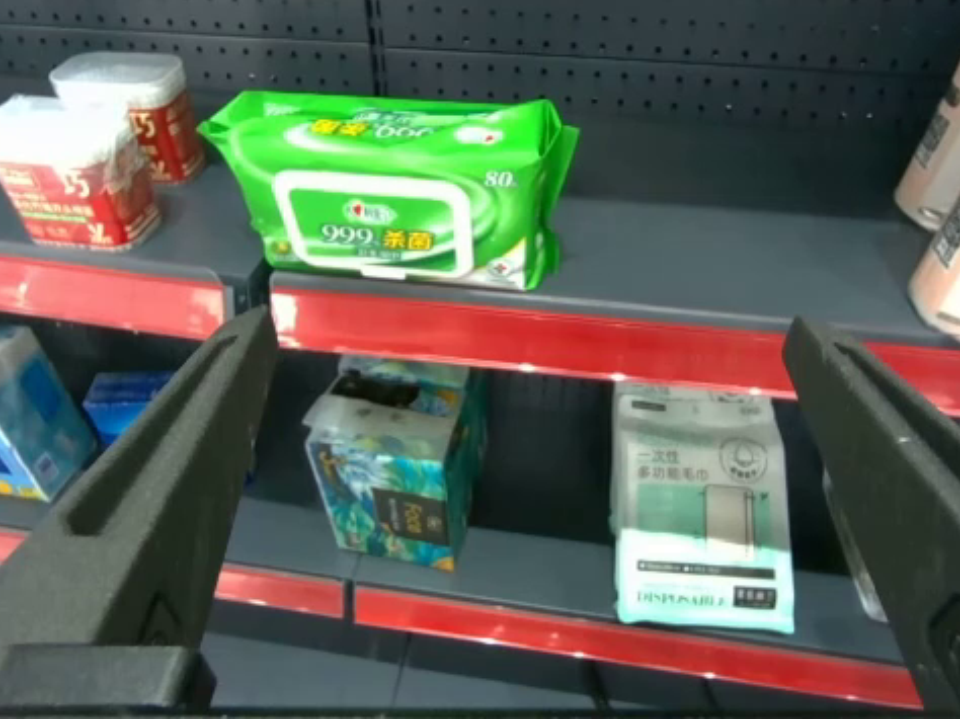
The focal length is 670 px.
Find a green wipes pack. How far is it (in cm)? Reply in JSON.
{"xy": [385, 183], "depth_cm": 36.0}
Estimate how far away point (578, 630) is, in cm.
65.9
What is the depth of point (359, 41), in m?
0.591
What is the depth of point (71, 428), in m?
0.733
